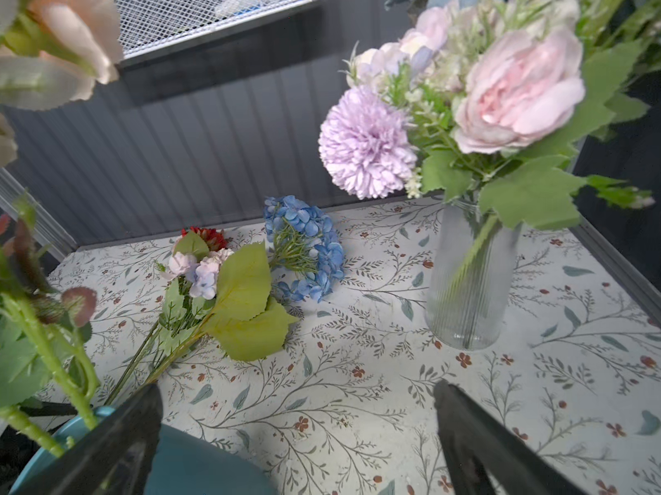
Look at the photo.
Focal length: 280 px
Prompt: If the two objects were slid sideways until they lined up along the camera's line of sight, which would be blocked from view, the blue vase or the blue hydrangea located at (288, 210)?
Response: the blue hydrangea

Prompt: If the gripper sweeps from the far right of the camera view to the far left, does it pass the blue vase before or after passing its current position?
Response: after

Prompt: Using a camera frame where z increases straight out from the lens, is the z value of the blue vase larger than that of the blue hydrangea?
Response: no

